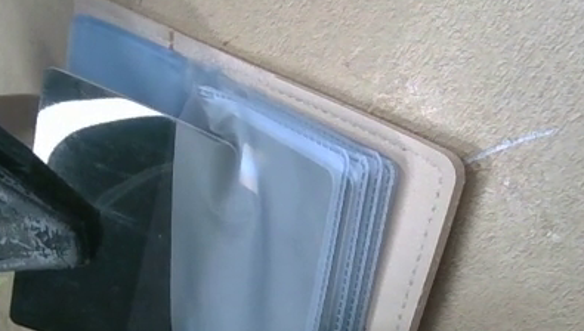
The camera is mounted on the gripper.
So how far away from us is the black card at pixel (99, 241) in this picture? [cm]
18.7
what depth is the surface at (371, 99) at
[cm]
14.6
How far does the camera sit from the surface at (425, 62)? [cm]
13.5
What's the camera depth reading for the surface at (435, 139)? [cm]
13.5
What distance is the surface at (558, 53) from the camera at? [cm]
11.4
What depth does the camera see the surface at (414, 254) at? [cm]
13.5
i need the depth for the surface at (476, 161)
[cm]
12.8
What distance separates the surface at (552, 167) from the camera? [cm]
11.6
